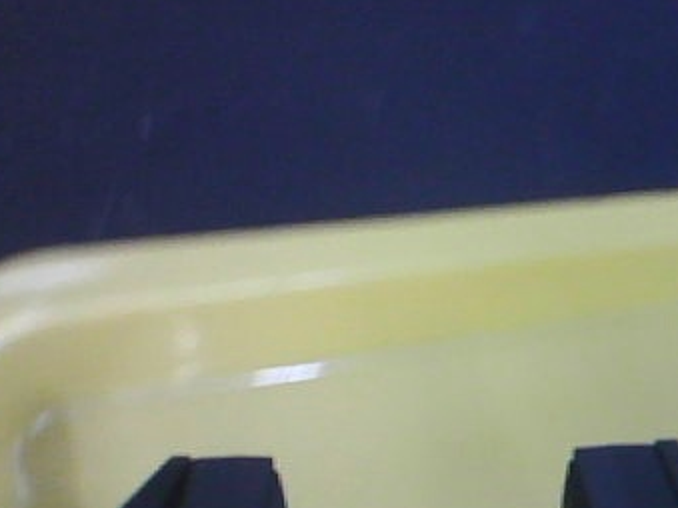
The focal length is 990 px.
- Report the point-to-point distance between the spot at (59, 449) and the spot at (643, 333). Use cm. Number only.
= 16.9
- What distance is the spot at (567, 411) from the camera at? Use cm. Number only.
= 27.8
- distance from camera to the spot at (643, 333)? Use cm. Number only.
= 29.3
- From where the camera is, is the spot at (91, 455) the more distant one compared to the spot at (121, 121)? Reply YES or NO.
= NO
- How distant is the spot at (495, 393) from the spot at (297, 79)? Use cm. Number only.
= 11.1
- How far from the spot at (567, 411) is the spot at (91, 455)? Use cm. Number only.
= 13.0
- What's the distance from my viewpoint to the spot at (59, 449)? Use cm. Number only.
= 23.0
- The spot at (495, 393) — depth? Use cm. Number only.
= 27.2
